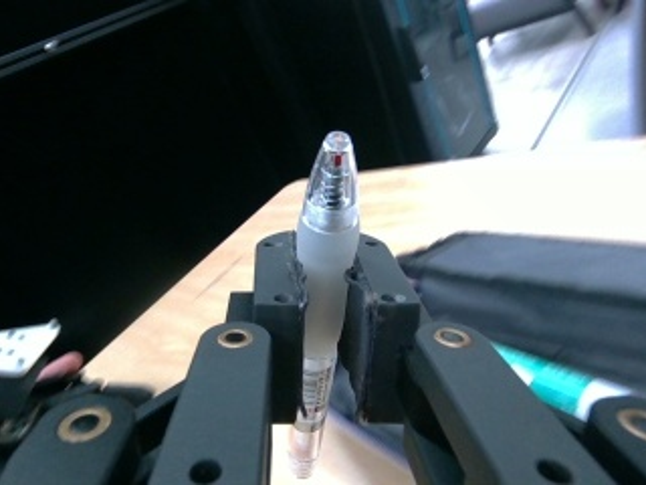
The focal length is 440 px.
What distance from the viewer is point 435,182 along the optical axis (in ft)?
1.693

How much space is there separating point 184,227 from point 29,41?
60.7 centimetres

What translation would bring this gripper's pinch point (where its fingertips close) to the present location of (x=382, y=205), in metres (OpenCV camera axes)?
(0.070, -0.050, 0.413)

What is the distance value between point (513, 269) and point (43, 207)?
3.532 feet

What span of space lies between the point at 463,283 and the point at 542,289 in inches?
1.95

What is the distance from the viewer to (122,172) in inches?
44.97

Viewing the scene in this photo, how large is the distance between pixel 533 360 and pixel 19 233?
3.608 feet

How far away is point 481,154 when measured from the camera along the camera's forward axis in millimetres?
1929

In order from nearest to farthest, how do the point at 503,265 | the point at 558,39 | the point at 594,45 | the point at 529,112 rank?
the point at 503,265 < the point at 529,112 < the point at 594,45 < the point at 558,39

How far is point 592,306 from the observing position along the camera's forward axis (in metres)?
0.235

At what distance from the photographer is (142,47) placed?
46.25 inches

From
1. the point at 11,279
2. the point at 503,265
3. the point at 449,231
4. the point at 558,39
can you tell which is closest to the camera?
the point at 503,265

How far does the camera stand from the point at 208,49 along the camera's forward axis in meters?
1.349

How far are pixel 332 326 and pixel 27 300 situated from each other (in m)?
1.138

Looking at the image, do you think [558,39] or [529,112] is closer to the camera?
[529,112]

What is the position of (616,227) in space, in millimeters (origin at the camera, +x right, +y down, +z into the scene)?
(213, -11, 339)

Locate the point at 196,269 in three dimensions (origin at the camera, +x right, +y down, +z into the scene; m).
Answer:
(-0.172, 0.037, 0.582)

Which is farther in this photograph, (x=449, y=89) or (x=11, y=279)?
(x=449, y=89)

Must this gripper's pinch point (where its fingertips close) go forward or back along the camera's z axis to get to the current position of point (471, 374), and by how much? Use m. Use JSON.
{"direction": "back", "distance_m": 0.048}

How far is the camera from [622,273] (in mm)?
253

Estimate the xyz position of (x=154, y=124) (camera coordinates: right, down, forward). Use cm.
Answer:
(-48.1, -33.7, 121.0)

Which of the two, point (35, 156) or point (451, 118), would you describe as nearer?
point (35, 156)

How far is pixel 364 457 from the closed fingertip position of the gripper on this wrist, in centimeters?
19.2

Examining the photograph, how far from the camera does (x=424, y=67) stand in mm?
1535

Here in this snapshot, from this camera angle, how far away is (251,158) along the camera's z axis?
4.887 feet

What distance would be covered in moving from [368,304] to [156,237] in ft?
4.086

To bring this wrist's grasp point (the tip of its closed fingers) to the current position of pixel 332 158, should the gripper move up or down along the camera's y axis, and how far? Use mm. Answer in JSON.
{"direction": "up", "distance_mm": 21}
